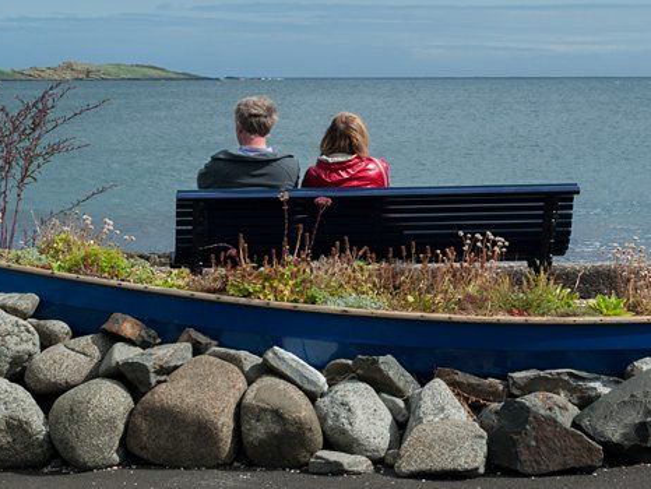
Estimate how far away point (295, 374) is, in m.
6.328
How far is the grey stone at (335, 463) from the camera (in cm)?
616.0
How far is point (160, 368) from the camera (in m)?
6.367
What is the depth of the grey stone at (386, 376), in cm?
641.4
